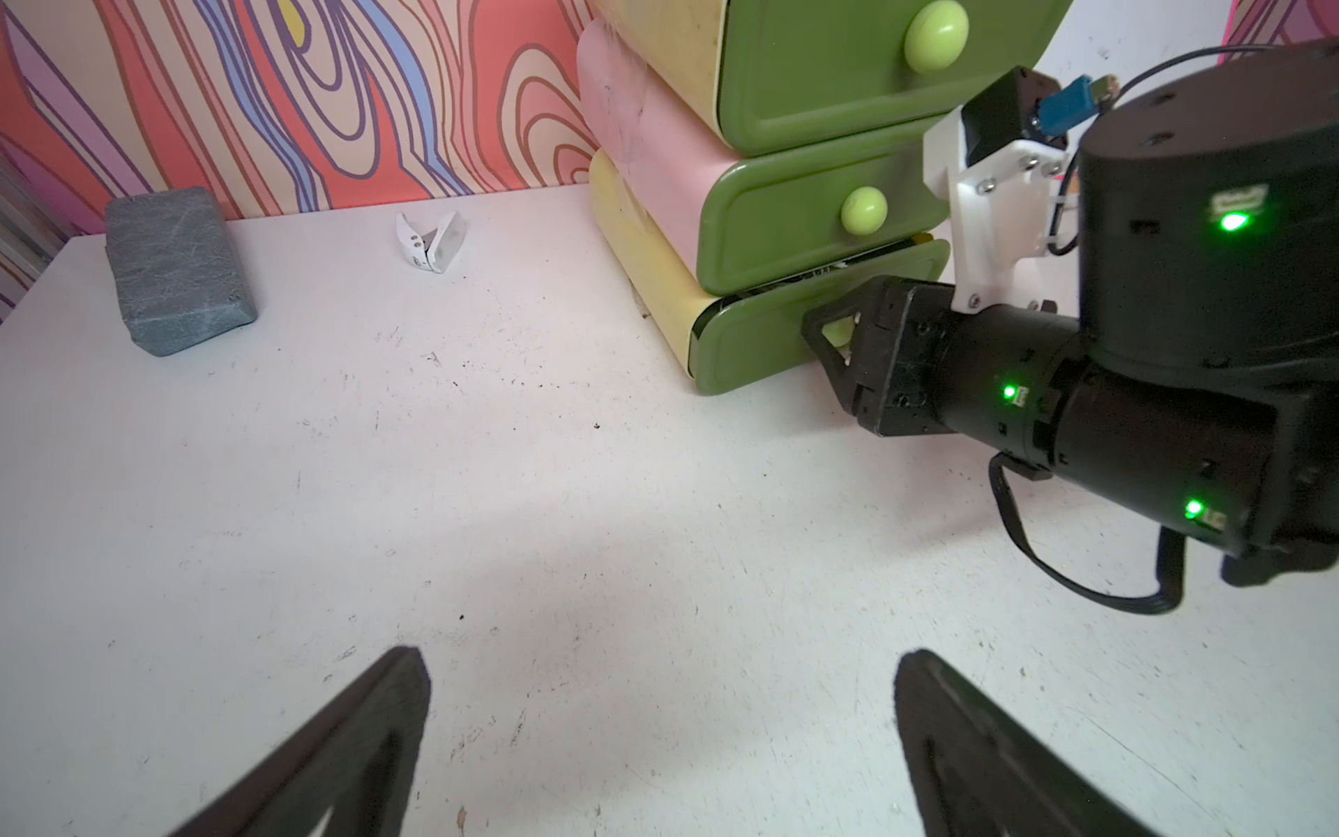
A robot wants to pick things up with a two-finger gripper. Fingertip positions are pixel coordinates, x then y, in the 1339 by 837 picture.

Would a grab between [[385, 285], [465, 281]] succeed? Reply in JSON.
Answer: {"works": false, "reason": "misses"}

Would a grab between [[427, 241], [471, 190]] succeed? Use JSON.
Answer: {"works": false, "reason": "finger_hits_object"}

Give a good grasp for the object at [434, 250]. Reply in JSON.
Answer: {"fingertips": [[395, 262], [478, 239]]}

